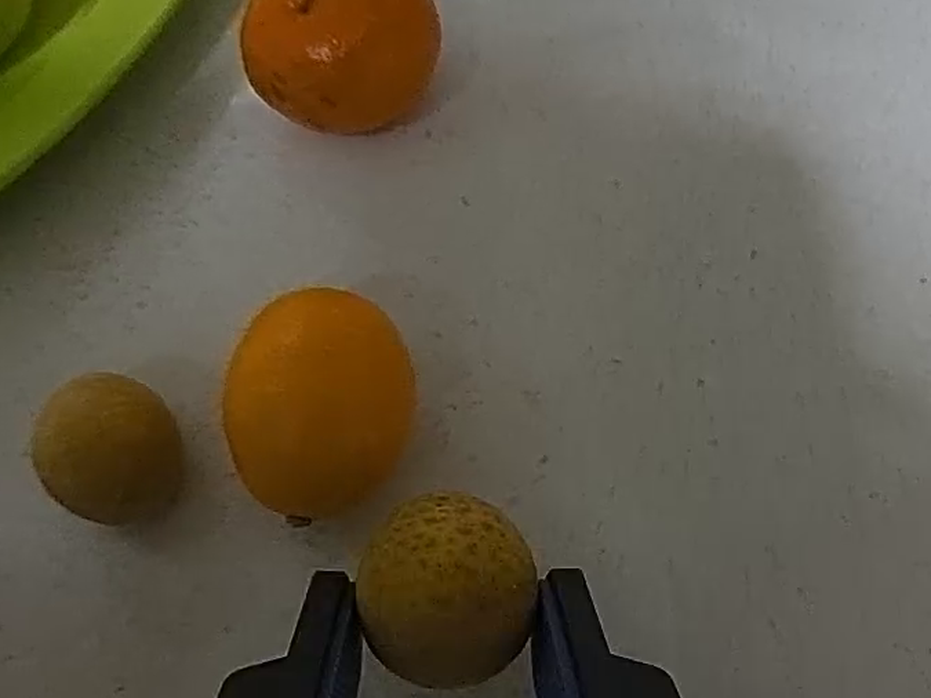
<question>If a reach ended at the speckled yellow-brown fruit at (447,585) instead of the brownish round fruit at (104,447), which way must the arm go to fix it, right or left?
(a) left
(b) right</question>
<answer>(a) left</answer>
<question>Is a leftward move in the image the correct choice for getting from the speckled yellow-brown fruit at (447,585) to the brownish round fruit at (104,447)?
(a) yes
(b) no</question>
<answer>(a) yes</answer>
